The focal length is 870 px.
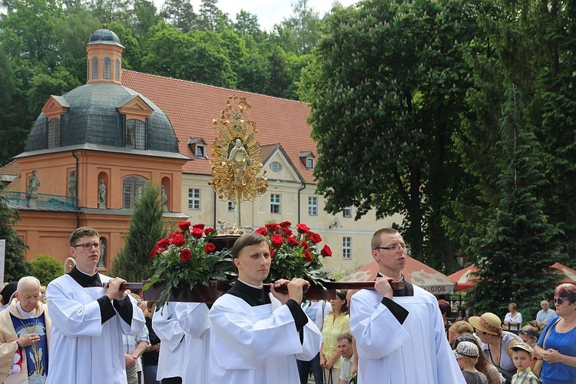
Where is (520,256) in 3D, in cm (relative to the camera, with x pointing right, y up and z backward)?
(492, -136, -1839)

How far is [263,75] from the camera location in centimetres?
7375

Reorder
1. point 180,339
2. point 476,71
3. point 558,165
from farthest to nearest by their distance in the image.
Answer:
point 476,71, point 558,165, point 180,339

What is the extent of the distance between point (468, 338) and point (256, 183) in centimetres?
403

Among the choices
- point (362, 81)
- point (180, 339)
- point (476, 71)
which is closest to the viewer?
point (180, 339)

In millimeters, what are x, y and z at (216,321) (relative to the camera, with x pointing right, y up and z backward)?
(-526, -948, -6359)

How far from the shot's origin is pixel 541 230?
18.3 m

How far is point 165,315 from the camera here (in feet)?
36.2

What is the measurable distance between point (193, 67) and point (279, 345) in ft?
209

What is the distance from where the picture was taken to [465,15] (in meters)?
34.0

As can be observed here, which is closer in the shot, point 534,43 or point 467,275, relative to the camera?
point 467,275

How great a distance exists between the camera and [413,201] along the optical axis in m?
36.0

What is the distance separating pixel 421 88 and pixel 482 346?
24974 mm

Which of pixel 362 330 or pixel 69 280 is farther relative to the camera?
pixel 69 280

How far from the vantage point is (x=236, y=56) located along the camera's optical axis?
75250mm

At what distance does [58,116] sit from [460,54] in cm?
2331

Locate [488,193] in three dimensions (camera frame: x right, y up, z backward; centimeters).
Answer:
(628, -4, -2712)

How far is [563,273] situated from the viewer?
61.4ft

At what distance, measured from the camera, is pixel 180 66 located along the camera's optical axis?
68375 mm

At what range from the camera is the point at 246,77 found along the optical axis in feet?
244

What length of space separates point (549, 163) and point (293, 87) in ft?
167

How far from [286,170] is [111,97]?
1405cm

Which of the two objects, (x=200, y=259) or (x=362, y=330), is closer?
(x=362, y=330)
